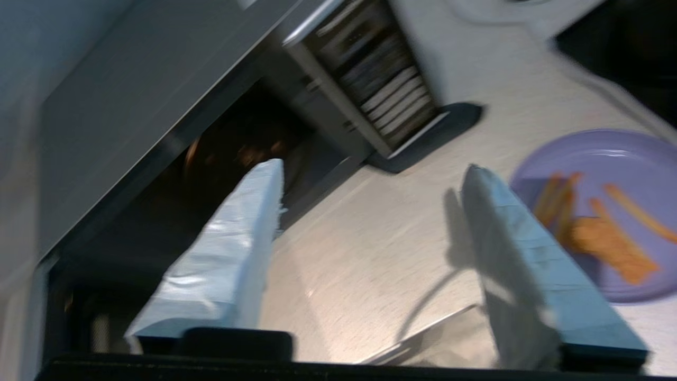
Going straight from the surface at (18, 146) to the surface at (524, 143) covers 91.2 cm.
Going straight from the surface at (308, 222) to the surface at (642, 45) covers 51.6 cm.
Going straight from the surface at (436, 260) to the surface at (331, 339) covers 19.0 cm.
